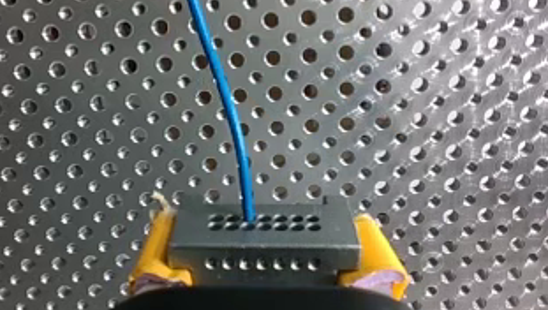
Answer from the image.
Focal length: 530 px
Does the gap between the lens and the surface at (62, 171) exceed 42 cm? No.
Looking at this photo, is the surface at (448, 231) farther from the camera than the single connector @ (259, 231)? Yes.
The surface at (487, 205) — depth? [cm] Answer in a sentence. Relative to the camera, the surface at (487, 205) sits at a depth of 31.7 cm.
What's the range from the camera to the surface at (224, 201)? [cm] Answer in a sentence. The scene depth at the surface at (224, 201) is 31.6 cm.
